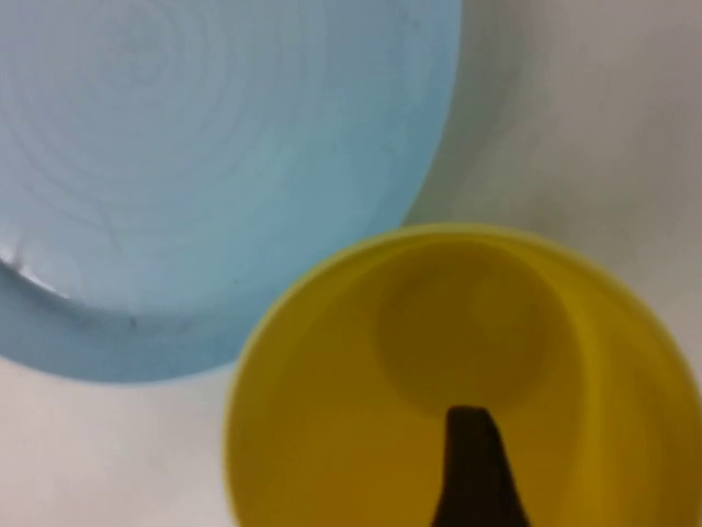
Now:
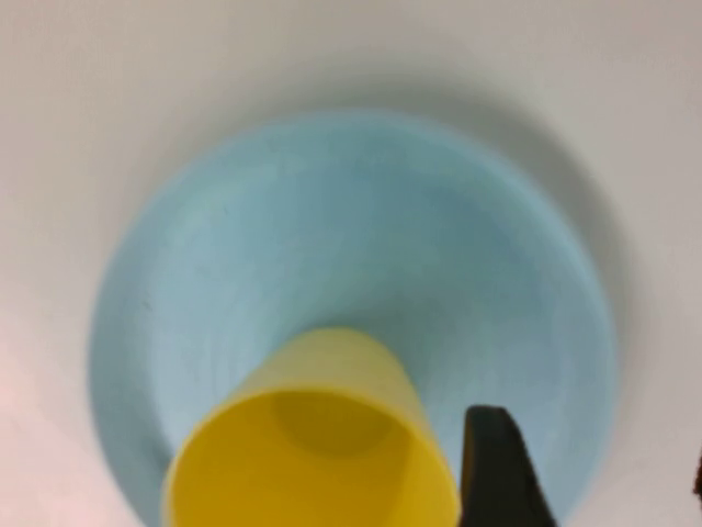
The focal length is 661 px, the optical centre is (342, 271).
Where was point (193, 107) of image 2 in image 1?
out of view
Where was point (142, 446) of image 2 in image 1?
out of view
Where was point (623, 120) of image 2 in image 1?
out of view
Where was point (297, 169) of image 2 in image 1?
out of view
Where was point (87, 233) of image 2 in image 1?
out of view
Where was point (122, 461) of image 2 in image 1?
out of view
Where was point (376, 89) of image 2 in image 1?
out of view
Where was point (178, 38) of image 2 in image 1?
out of view
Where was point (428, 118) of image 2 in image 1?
out of view
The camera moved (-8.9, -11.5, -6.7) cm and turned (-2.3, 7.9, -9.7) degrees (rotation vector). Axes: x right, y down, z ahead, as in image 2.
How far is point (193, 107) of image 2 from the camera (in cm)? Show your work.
Match in image 1: out of view, so can't triangulate
Depth by eye: about 26.1 cm
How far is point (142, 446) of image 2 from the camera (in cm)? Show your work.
Match in image 1: out of view, so can't triangulate
Depth by eye: about 28.3 cm
